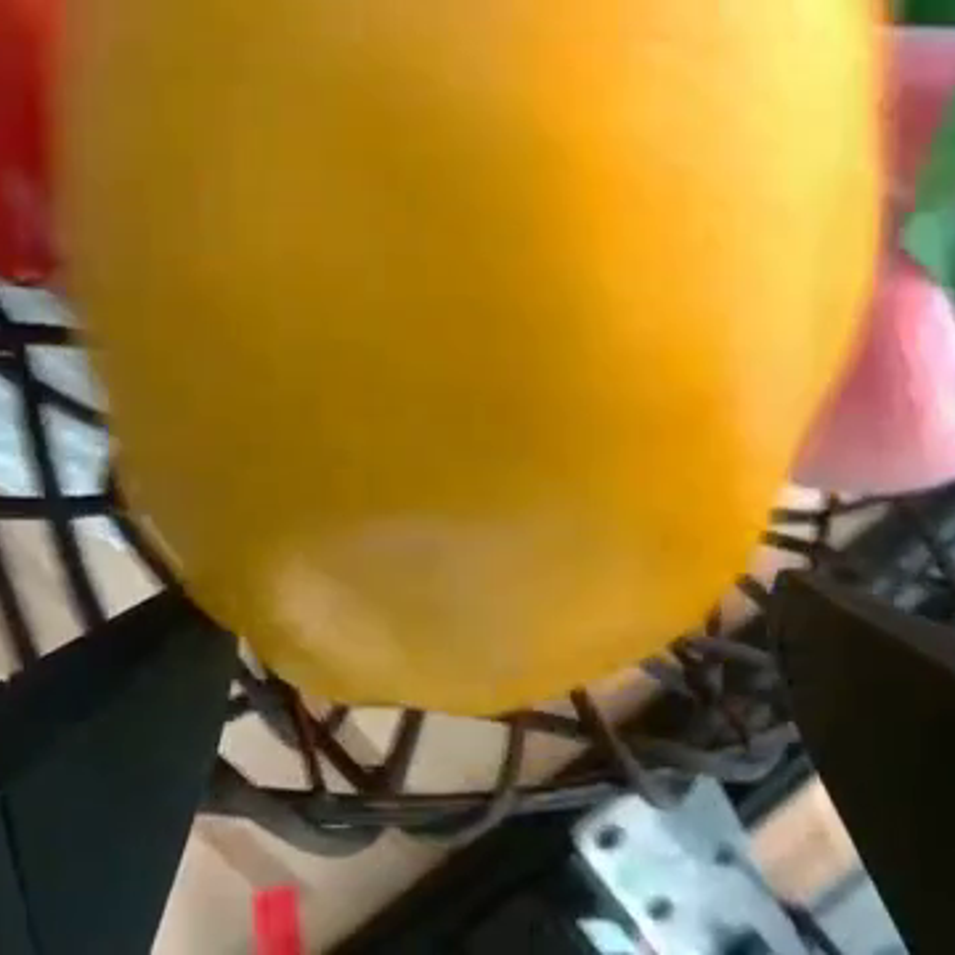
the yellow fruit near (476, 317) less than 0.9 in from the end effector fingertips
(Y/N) N
